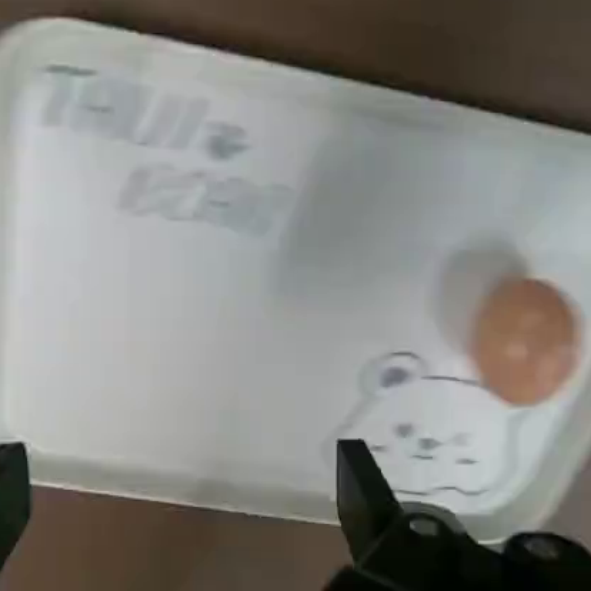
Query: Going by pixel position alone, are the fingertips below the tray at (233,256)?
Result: Yes
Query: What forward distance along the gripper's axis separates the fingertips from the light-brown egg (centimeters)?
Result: 8.9 centimetres
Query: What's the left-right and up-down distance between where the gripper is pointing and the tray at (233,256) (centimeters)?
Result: Right by 1.5 centimetres and up by 4.2 centimetres
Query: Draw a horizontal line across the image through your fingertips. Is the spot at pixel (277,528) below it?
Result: Yes
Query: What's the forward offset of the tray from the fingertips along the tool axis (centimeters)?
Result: 9.5 centimetres
